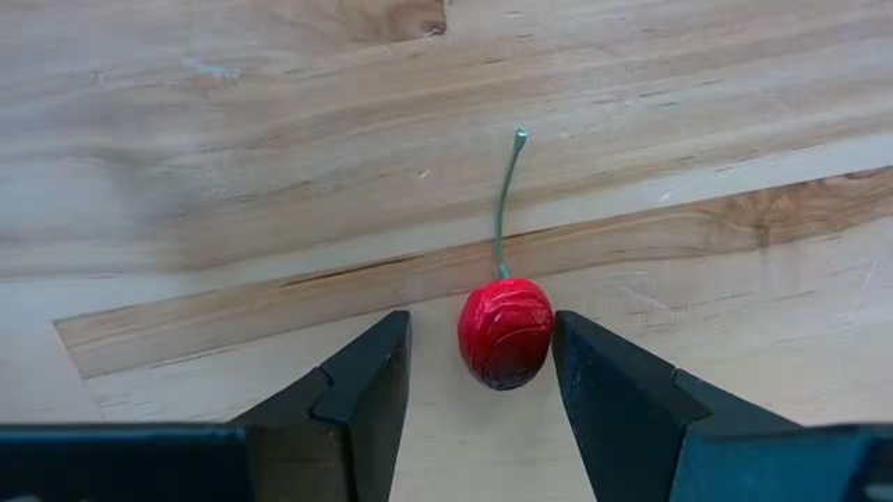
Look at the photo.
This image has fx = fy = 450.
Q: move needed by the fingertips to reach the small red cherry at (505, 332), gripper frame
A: right: 0.2 centimeters / up: 0.5 centimeters / back: 0.8 centimeters
